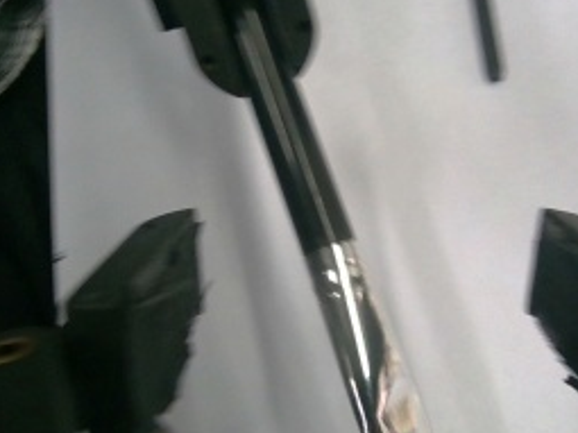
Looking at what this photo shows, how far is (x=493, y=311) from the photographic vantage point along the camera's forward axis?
16.8 cm

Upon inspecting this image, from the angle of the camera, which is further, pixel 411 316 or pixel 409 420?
pixel 411 316

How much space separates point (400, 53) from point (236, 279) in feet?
0.352

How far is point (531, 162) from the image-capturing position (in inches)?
7.03

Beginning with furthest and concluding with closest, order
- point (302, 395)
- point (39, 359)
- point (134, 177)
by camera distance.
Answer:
1. point (134, 177)
2. point (302, 395)
3. point (39, 359)

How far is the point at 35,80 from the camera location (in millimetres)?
266

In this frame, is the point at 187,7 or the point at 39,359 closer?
the point at 39,359

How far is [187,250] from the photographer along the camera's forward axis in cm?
9.2

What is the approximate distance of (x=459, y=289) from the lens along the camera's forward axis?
0.170 m

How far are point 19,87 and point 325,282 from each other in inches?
9.25

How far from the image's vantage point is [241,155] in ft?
0.608

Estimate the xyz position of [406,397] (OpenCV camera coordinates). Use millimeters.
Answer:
(24, 36, 97)

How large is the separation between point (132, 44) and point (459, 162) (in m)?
0.134

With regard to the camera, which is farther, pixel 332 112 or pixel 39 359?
pixel 332 112

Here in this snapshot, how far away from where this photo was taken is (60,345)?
7.0 cm

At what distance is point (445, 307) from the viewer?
169 mm

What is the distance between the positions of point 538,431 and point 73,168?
18.8cm

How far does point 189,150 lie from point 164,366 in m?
0.119

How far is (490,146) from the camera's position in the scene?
18.1 centimetres

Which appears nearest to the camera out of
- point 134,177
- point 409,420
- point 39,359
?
point 39,359

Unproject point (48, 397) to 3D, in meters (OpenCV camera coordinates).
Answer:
(-0.028, 0.022, 0.060)

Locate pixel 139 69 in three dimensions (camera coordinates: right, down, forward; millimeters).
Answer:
(-58, -57, 195)

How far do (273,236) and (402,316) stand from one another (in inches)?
2.10
